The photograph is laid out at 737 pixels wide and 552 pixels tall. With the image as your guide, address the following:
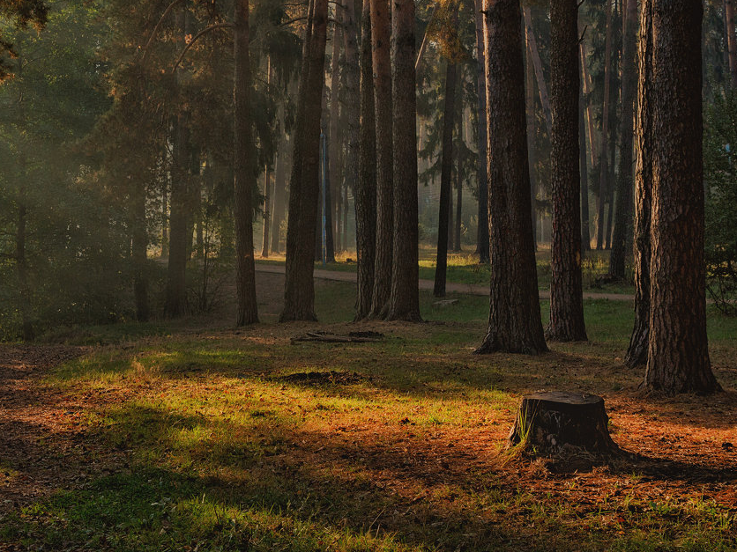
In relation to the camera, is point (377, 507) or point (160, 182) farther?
point (160, 182)

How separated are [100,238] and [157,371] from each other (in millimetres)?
15126

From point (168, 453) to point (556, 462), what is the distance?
3373 millimetres

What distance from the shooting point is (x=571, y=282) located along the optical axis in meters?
12.0

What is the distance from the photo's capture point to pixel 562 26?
469 inches

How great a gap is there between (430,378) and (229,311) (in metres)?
17.7

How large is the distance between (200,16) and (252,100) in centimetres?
364

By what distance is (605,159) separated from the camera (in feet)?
106

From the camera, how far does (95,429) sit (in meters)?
7.65

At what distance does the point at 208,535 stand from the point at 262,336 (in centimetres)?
987

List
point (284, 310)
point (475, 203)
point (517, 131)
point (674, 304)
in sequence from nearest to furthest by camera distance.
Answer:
point (674, 304) < point (517, 131) < point (284, 310) < point (475, 203)

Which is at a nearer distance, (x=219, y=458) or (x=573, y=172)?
(x=219, y=458)

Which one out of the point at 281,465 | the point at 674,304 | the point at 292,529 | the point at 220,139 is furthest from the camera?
the point at 220,139

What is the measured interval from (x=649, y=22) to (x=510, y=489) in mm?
6463

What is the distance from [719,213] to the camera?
1465cm

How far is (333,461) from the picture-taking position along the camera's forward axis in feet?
19.4

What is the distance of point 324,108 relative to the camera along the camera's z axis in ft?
130

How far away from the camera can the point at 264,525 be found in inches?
190

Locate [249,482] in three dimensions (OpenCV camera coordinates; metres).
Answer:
(-0.91, 1.58, 5.65)

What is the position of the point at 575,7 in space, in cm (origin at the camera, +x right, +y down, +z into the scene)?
(341, -443, 1200)

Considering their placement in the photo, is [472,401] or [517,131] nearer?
[472,401]

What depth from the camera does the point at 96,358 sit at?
12107mm

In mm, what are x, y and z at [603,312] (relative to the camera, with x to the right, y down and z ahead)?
(5454, 861, 16847)
